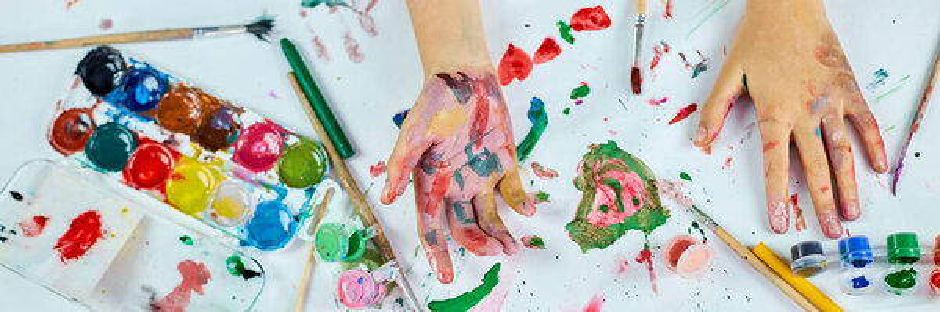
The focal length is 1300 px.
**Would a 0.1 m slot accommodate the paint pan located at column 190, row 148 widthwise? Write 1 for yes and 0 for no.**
1

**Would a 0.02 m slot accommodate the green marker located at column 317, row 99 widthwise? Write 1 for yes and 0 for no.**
1

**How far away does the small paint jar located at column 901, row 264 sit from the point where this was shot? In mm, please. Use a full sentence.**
The camera is separated from the small paint jar located at column 901, row 264 by 812 mm.

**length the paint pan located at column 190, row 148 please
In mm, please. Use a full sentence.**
In real life, the paint pan located at column 190, row 148 is about 190 mm long.

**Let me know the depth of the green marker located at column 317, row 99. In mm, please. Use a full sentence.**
The green marker located at column 317, row 99 has a depth from the camera of 899 mm.

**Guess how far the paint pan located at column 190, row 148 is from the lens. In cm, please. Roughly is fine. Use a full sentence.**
Looking through the camera, the paint pan located at column 190, row 148 is about 91 cm away.

